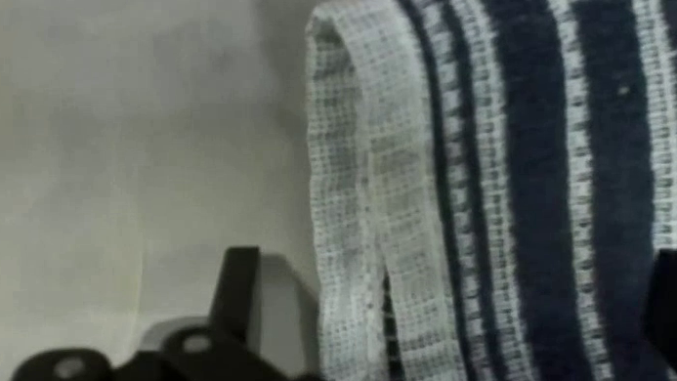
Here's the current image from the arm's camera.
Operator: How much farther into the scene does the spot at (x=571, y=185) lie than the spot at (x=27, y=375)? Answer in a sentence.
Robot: The distance from the camera to the spot at (x=571, y=185) exceeds that to the spot at (x=27, y=375) by 5.3 centimeters.
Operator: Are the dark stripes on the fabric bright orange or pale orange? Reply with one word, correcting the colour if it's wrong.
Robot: Navy
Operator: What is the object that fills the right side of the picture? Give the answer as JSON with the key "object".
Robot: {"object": "striped cloth"}
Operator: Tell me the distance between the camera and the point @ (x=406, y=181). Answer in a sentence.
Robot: The distance between the camera and the point @ (x=406, y=181) comes out to 14.9 centimeters.
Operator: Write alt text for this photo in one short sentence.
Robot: A folded cloth with dark and white stripes lies on a pale surface beside black gripper parts.
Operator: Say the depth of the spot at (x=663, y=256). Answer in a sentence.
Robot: The distance between the camera and the spot at (x=663, y=256) comes out to 15.6 centimeters.
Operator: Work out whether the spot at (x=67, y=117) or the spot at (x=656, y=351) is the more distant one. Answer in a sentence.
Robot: From the camera's viewpoint, the farther of the spot at (x=67, y=117) and the spot at (x=656, y=351) is the spot at (x=656, y=351).
